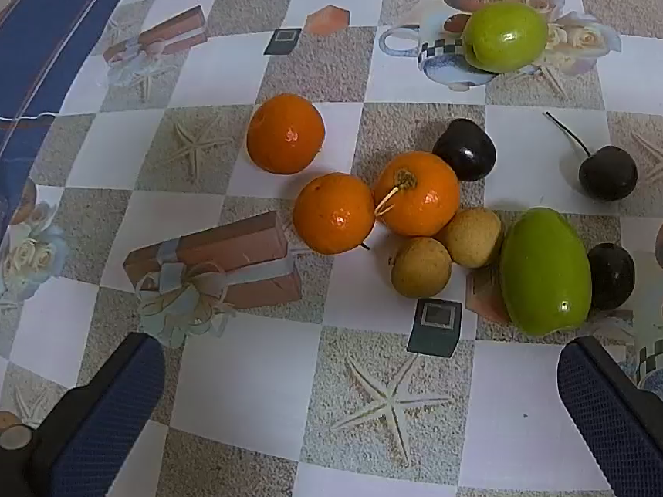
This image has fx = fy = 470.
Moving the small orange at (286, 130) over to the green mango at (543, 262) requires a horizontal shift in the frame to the right.
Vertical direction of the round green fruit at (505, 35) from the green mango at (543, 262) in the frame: up
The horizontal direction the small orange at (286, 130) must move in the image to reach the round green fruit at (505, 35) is right.
